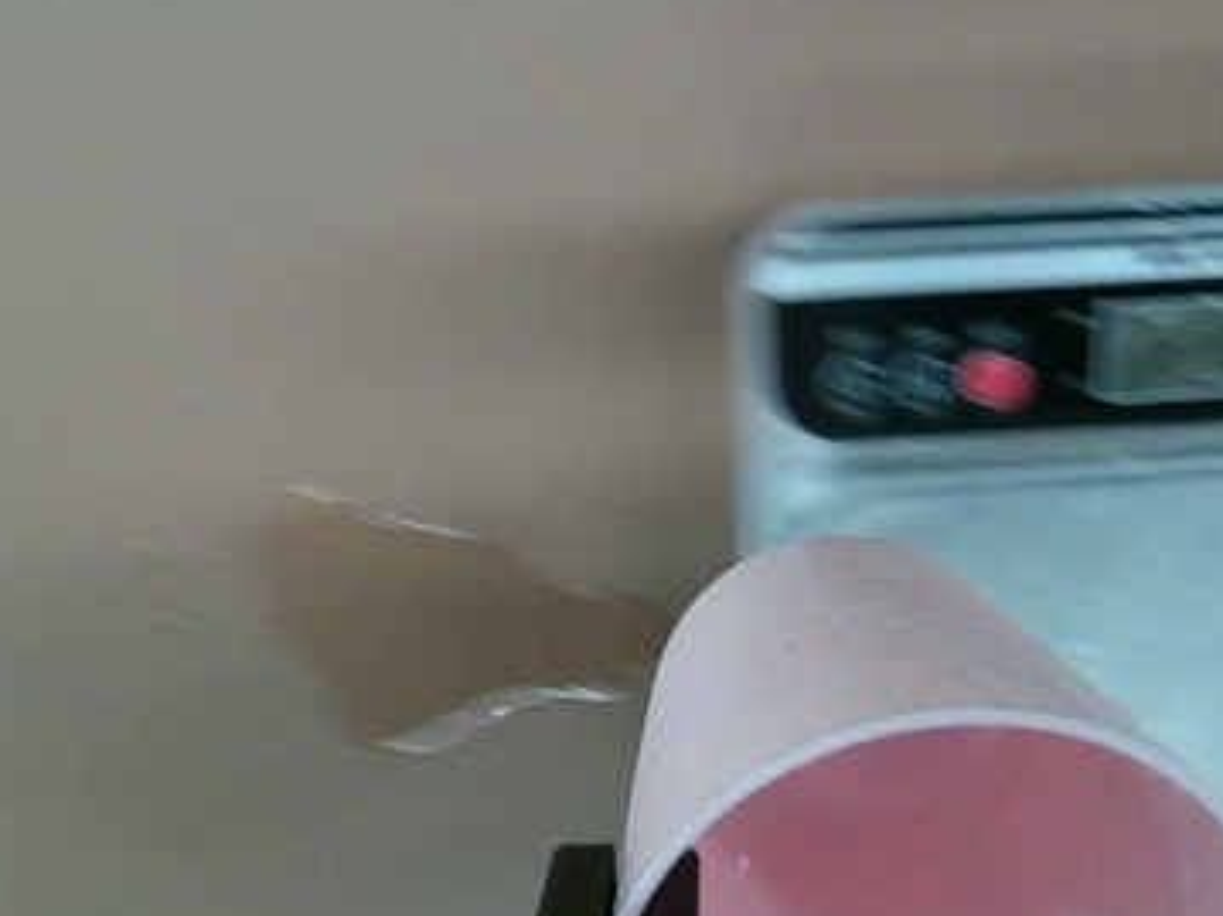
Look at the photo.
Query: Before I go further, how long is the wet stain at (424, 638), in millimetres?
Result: In the real world, the longest dimension of the wet stain at (424, 638) is about 90 mm.
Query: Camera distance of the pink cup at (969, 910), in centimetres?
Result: The pink cup at (969, 910) sits 20.2 cm from the camera.
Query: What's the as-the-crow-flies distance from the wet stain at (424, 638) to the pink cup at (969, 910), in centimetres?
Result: The Euclidean distance from the wet stain at (424, 638) to the pink cup at (969, 910) measures 16.0 cm.
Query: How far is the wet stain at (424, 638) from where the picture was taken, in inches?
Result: Measured from the camera, the wet stain at (424, 638) is 12.5 in away.
